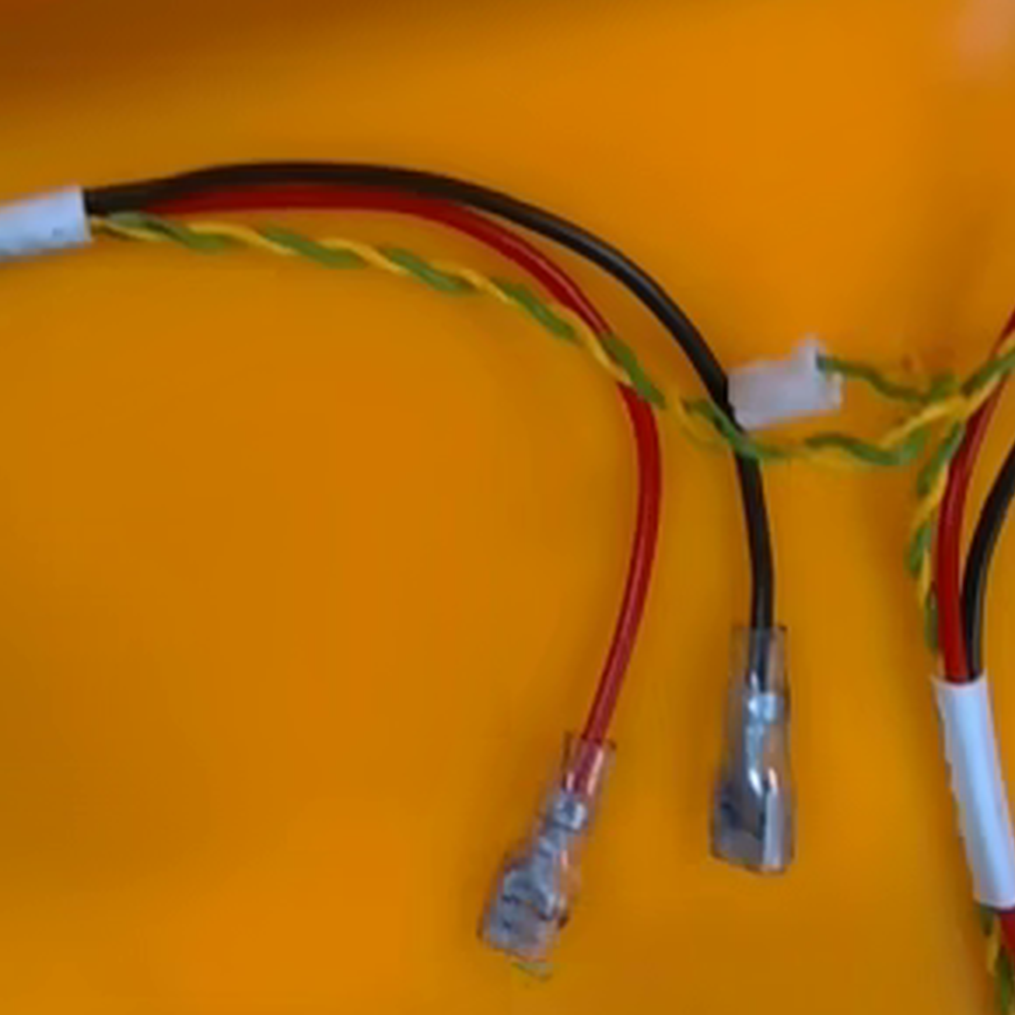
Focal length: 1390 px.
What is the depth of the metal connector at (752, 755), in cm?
12.8
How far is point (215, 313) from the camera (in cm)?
11.8
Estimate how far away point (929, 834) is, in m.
0.131
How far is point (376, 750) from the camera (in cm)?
12.8
